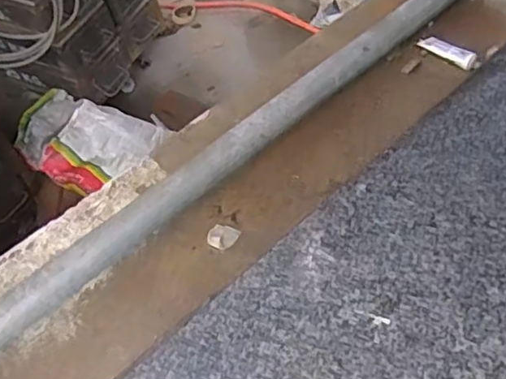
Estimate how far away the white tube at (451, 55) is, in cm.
96.1
